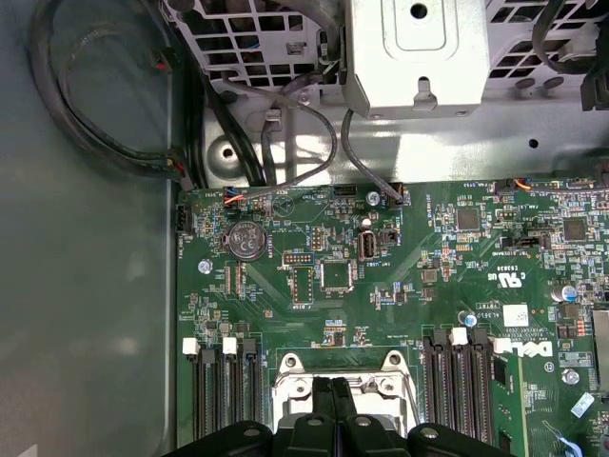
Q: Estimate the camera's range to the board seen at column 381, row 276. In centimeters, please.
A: 20.7 centimetres
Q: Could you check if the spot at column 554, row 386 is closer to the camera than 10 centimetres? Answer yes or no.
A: No
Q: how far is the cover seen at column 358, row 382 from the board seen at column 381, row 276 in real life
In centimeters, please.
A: 5.7 centimetres
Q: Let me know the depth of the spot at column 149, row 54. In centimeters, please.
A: 16.5 centimetres
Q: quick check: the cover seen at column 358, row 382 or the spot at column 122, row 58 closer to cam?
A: The spot at column 122, row 58
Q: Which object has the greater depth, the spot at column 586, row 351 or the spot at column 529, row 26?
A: The spot at column 586, row 351
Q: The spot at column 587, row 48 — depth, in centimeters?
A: 18.9 centimetres
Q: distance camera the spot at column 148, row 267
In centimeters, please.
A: 18.3 centimetres
